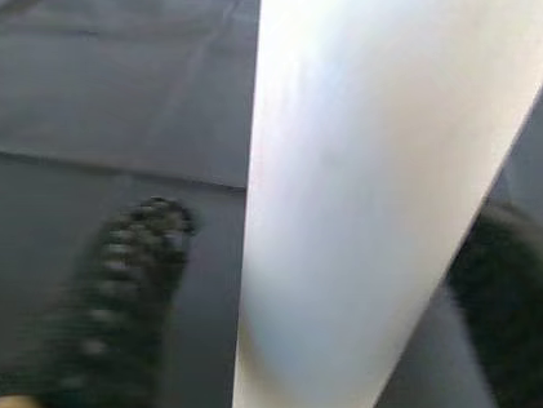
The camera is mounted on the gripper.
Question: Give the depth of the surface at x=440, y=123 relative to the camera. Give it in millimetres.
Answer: Close to 60 millimetres.

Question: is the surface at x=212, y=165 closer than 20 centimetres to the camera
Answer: no

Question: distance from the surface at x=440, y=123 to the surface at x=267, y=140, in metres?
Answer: I'd say 0.023 metres.

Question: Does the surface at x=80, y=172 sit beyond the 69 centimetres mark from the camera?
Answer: no

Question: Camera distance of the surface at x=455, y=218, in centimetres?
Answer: Its depth is about 6.9 centimetres.

